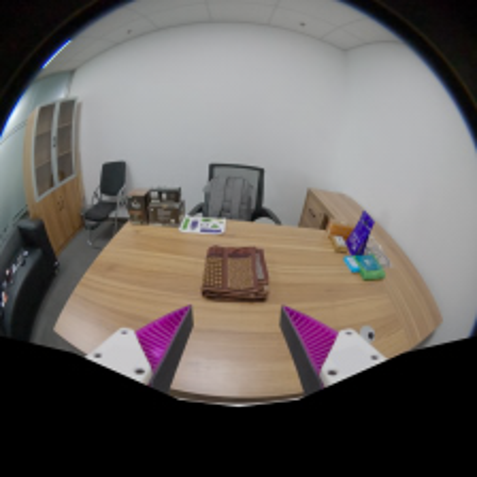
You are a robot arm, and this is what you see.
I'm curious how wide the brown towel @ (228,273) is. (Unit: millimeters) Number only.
184

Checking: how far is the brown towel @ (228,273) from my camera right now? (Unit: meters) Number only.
0.541

